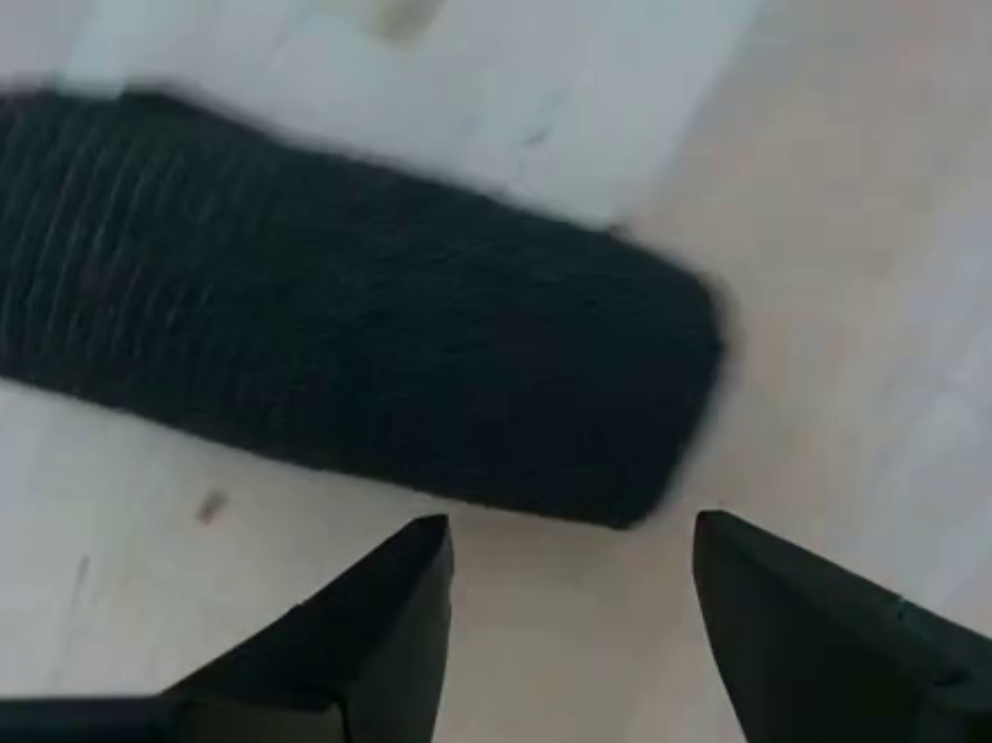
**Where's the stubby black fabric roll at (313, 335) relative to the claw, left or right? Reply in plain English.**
Left, that's it.

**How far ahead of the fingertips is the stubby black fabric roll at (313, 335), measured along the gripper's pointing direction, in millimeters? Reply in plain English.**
Roughly 8 millimetres.

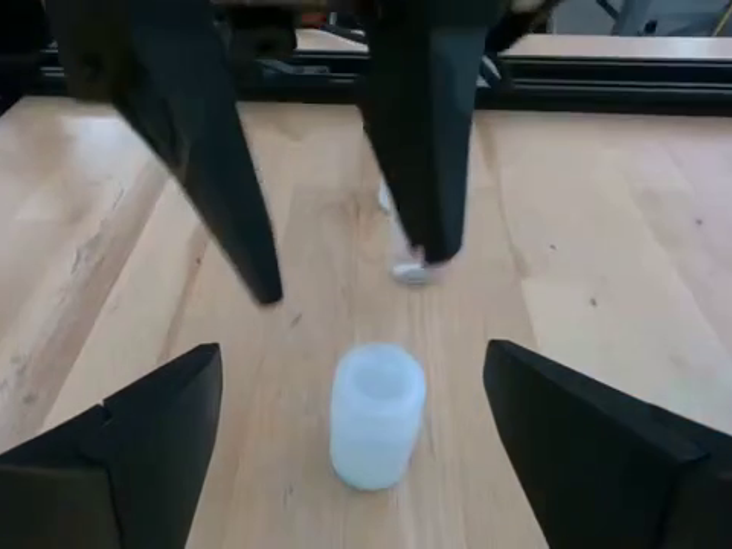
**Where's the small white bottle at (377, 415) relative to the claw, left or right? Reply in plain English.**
Right, that's it.

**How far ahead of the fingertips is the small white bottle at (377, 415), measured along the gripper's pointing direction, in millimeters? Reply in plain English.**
Roughly 46 millimetres.

